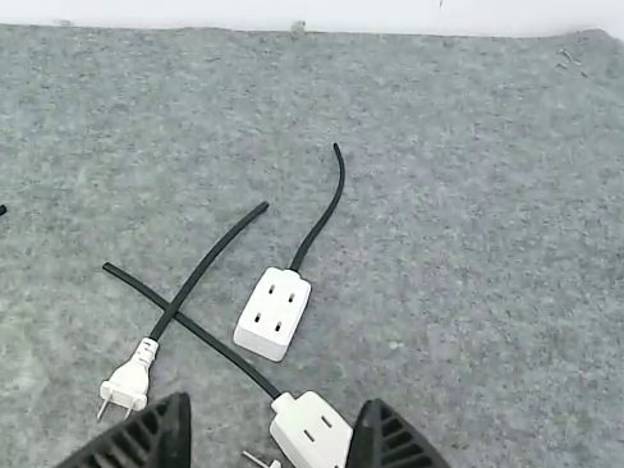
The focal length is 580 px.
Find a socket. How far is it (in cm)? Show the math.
Location: (274, 312)
Endpoints: (255, 352), (291, 270)
Span in pixels = √((291 − 255)² + (352 − 270)²) = 90 px
Real span ≈ 5.2 cm
Depth = focal length × real span / span in pixels = 580 × 5.2 / 90 = 33.5 cm
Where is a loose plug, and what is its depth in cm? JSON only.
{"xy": [127, 384], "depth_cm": 28.9}
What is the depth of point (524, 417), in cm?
31.8
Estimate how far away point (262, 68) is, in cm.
45.2
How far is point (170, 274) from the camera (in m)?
0.34
